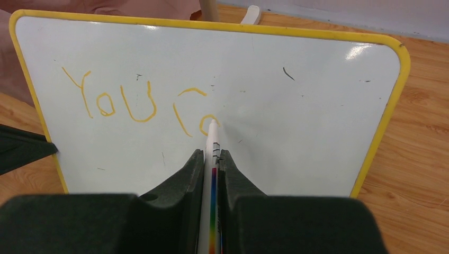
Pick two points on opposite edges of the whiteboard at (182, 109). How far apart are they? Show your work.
True size ~ 34.7 cm
Edges: (34, 100), (386, 123)
Apparent size = sqrt((386 - 34)**2 + (123 - 100)**2) = 353 px
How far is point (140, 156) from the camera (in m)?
0.247
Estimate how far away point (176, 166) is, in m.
0.239
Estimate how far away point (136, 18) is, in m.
0.189
